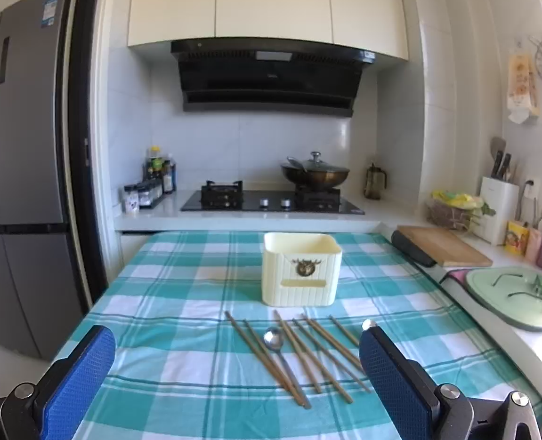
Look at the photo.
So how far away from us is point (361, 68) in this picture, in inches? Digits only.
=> 48
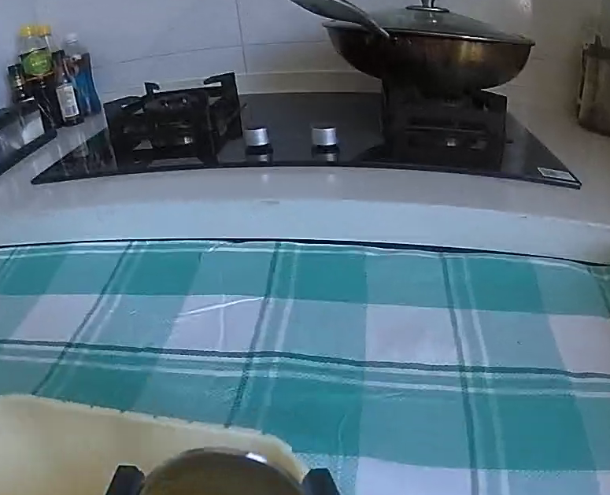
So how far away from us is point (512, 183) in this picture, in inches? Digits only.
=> 21
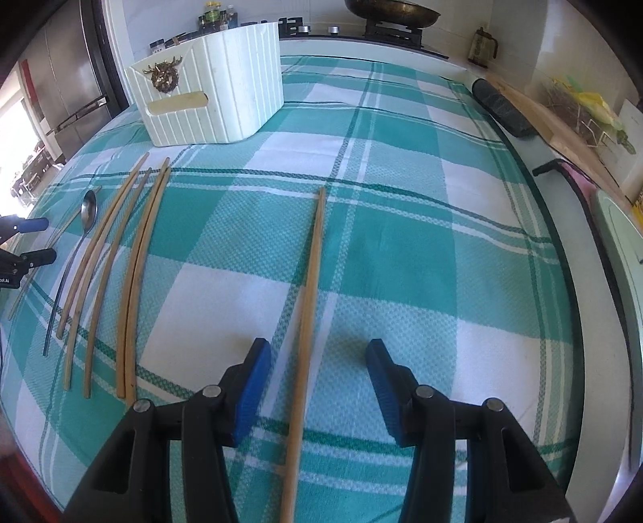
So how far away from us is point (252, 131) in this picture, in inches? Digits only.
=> 9
